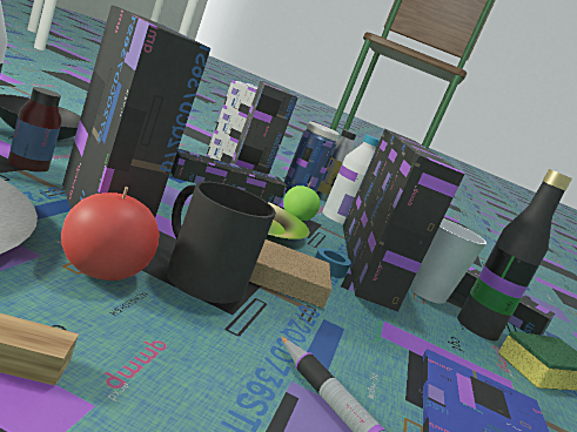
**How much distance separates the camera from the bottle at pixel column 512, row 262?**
62.2 cm

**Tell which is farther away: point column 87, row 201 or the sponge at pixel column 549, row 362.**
the sponge at pixel column 549, row 362

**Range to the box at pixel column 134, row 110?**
45.5 cm

